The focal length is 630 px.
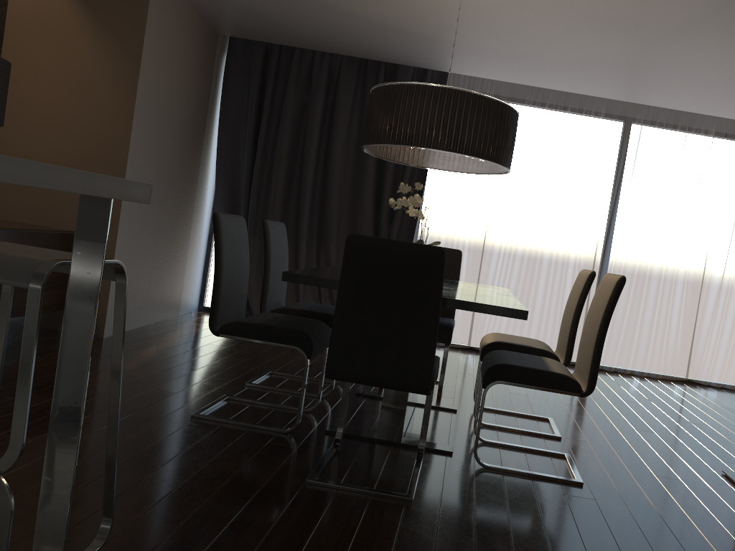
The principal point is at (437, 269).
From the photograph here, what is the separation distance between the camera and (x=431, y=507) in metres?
2.35

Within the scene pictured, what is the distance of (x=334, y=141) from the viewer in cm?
580

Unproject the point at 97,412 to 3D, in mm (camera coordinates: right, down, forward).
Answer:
(-1513, 638, 2816)

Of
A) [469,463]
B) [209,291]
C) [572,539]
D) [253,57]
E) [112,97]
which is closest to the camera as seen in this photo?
[572,539]

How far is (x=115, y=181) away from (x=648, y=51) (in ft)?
13.0

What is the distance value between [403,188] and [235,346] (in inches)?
89.6

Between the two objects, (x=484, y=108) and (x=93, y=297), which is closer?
(x=93, y=297)

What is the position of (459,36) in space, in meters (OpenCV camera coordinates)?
(0.17, -1.70, 4.61)

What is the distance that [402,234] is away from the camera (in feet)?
19.6

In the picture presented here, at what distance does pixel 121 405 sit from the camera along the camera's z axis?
2952 millimetres

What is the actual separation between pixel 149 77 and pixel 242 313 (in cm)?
214

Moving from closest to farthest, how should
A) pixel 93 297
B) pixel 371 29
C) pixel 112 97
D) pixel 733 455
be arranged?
pixel 93 297
pixel 733 455
pixel 112 97
pixel 371 29

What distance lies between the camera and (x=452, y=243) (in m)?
6.09

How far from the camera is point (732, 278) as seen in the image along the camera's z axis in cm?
627

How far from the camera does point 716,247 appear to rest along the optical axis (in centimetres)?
625

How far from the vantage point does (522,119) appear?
6054 mm

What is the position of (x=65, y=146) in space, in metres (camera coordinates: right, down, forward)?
(-2.50, -0.83, 4.25)

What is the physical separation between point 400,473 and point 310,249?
3540mm

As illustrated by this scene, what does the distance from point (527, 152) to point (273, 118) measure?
7.91ft

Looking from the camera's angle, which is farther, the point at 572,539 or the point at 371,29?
the point at 371,29

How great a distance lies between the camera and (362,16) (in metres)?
4.49

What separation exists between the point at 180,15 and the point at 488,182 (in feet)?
9.75

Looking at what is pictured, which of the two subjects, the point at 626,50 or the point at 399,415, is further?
the point at 626,50
